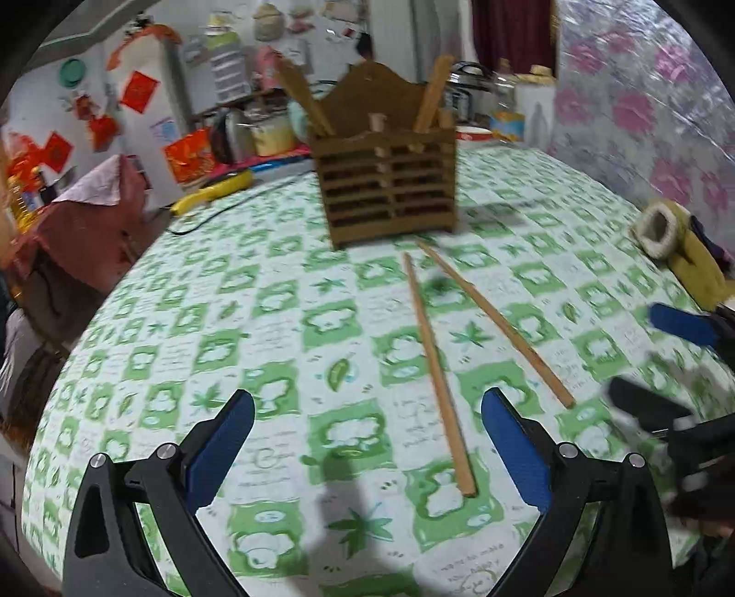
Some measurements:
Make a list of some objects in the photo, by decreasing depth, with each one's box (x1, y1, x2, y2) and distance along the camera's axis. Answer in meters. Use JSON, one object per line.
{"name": "black rice cooker", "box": [444, 62, 497, 124], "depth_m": 0.676}
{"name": "clear plastic bottle", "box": [490, 58, 525, 141], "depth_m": 0.605}
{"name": "brown wooden utensil holder", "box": [309, 61, 456, 249], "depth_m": 0.249}
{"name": "wooden chopstick", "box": [417, 241, 575, 409], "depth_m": 0.148}
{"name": "wooden chopstick", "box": [403, 253, 477, 497], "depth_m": 0.114}

